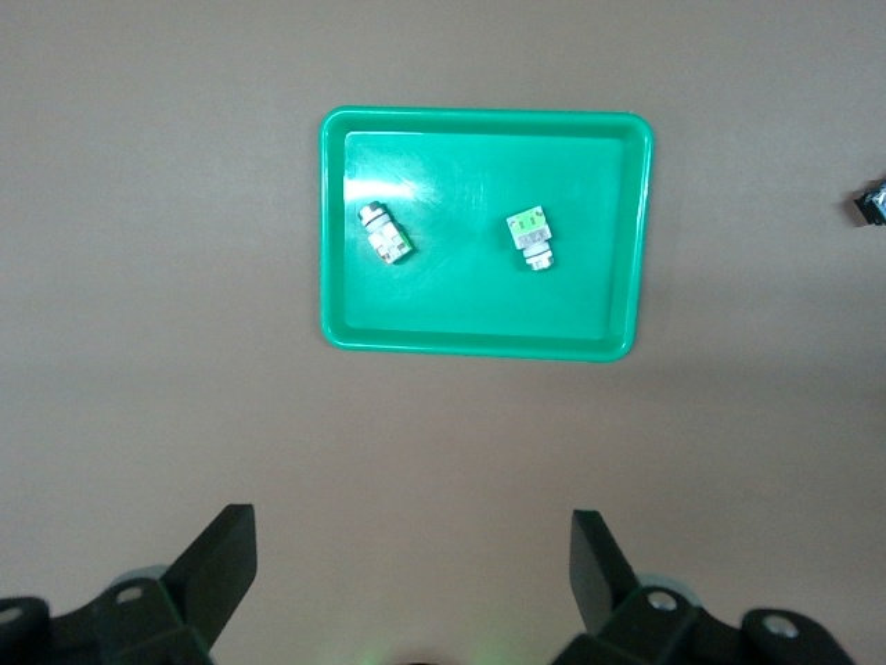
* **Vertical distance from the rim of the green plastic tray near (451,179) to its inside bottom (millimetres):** 24
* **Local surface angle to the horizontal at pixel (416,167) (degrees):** 1
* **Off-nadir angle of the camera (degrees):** 11
